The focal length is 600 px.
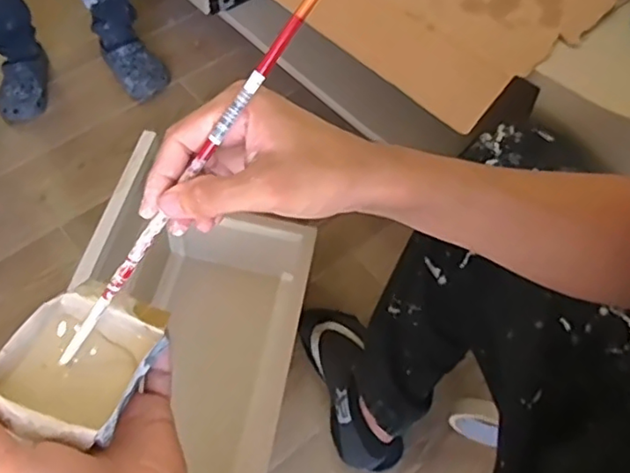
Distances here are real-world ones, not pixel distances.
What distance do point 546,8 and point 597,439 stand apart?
46.1 cm

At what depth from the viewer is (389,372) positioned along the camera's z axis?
31.34 inches

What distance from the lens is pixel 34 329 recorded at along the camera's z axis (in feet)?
1.23

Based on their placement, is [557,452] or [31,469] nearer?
[31,469]

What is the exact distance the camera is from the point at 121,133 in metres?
1.22

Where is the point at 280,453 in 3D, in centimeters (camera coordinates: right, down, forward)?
(-5.3, 29.9, 86.8)

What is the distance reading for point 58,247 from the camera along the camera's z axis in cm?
112.9

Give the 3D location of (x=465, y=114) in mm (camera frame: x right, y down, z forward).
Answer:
(164, -138, 671)

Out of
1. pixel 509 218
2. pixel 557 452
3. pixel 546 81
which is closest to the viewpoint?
pixel 509 218

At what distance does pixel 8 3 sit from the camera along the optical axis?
1.20 meters

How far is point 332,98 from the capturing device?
102.4cm

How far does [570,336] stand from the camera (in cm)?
59.6

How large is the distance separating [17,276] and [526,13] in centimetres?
95.5

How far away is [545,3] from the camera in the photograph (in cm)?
70.3

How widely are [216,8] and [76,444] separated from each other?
100.0 cm

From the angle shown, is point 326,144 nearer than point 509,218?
Yes

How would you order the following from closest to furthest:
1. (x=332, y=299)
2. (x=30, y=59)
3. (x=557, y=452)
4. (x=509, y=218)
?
(x=509, y=218) < (x=557, y=452) < (x=332, y=299) < (x=30, y=59)

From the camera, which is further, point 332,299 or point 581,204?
point 332,299

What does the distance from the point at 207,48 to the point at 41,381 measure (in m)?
1.21

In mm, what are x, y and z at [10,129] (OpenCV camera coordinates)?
(-715, -252, 1318)

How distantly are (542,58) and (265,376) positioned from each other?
1.930ft

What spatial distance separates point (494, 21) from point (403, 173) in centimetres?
42.7

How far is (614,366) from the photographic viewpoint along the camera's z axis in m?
0.59
